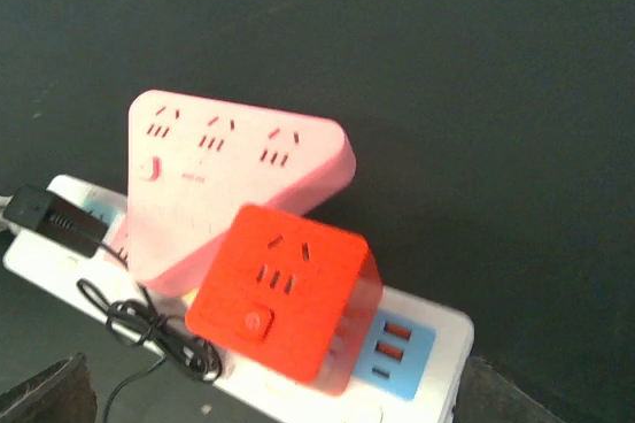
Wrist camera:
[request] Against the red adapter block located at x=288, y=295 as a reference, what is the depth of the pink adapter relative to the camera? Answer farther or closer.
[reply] farther
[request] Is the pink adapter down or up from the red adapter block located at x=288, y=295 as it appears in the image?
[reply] up
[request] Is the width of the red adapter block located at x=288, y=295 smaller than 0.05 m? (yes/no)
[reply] no
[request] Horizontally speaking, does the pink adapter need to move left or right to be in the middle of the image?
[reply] right
